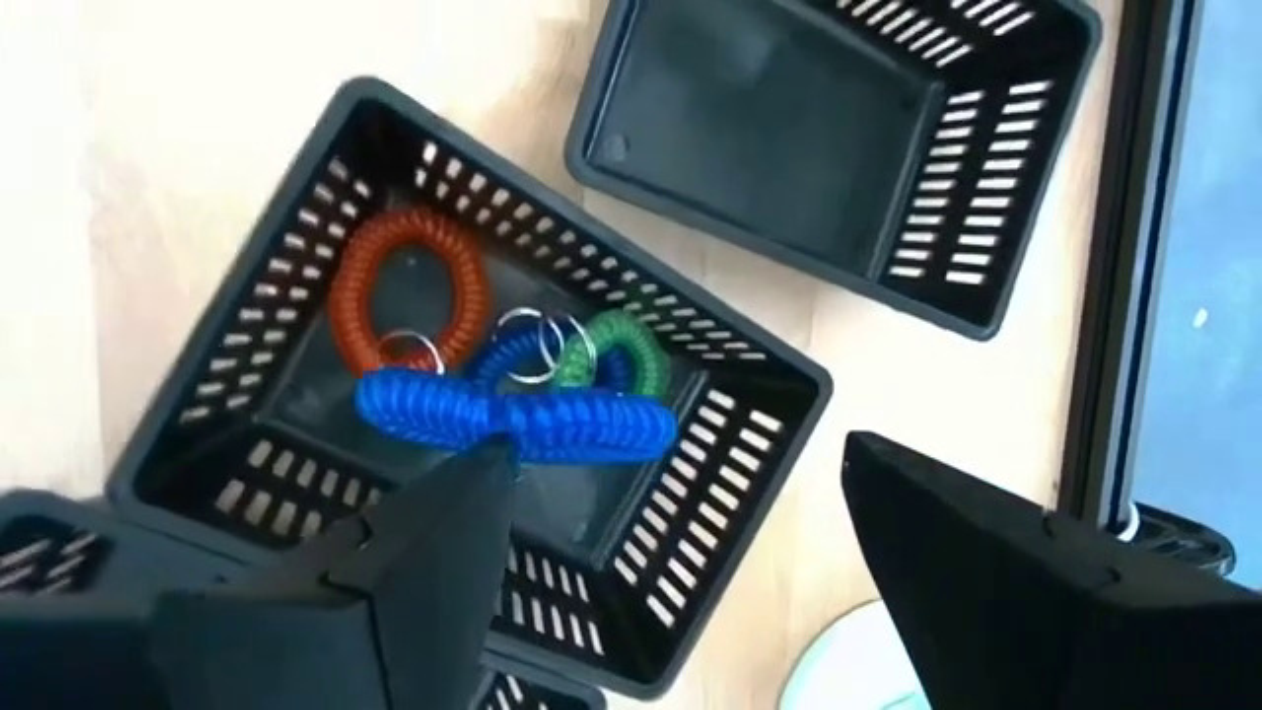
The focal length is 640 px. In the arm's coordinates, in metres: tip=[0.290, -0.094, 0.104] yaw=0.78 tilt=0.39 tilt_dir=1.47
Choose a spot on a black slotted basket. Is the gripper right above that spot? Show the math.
Black slotted basket: pixel (259, 336)
Spot straight below the gripper: (662, 441)
Error right in the image ≈ -0.084 m
Error up in the image ≈ 0.016 m
Image right, in the arm's axes = (cos(yaw), sin(yaw)) = (cos(0.78), sin(0.78)) = (0.711, 0.703)
Image up, in the arm's axes = (-sin(yaw), cos(yaw)) = (-0.703, 0.711)
Move = error right × image right + error up × image up = -0.084 × (0.711, 0.703) + 0.016 × (-0.703, 0.711) = (-0.071, -0.048) m
New position = tip + move = (0.290, -0.094) + (-0.071, -0.048) = (0.219, -0.142) m
Length of the move = √((-0.071)² + (-0.048)²) = 0.086 m
Lined up (within 0.02 m)? 0.086 ≥ 0.02, so no
